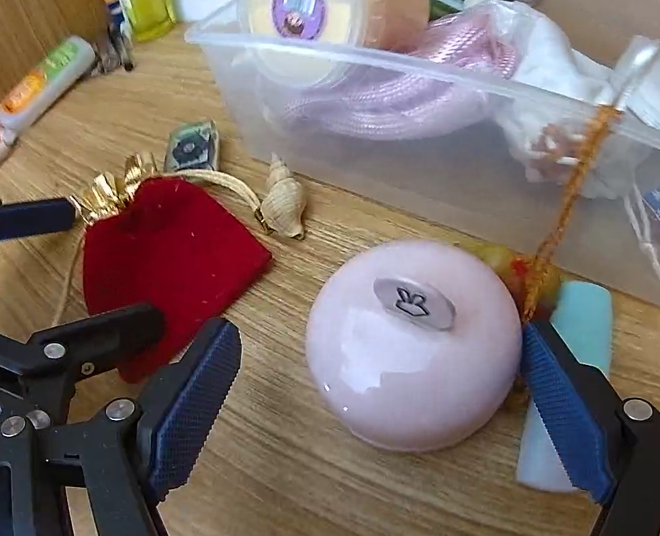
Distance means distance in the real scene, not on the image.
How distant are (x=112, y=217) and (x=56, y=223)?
0.197ft

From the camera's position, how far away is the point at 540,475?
0.099m

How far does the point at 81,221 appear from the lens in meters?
0.200

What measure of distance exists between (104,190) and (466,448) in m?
0.174

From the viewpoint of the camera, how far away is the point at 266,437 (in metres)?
0.130

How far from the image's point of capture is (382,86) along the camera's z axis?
0.112 metres

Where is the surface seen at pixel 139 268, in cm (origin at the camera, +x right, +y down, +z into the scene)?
(-8.0, 0.2, 16.3)

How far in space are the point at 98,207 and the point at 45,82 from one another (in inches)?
8.91

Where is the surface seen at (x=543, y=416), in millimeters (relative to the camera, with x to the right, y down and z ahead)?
(52, 39, 90)

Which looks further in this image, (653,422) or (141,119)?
(141,119)

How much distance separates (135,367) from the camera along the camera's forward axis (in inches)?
5.75

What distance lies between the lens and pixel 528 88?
3.42 inches

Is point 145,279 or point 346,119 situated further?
point 145,279

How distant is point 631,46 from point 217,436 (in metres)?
0.246

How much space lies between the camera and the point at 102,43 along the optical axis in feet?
1.029

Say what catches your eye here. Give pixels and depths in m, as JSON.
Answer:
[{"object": "yellow tub", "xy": [311, 1], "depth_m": 0.129}, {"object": "round pink case", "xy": [411, 349], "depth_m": 0.099}, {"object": "pouch", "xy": [170, 255], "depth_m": 0.165}, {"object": "teal tube", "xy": [579, 329], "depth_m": 0.114}]

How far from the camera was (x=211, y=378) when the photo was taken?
9.8 centimetres

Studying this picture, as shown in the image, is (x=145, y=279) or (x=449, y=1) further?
(x=449, y=1)
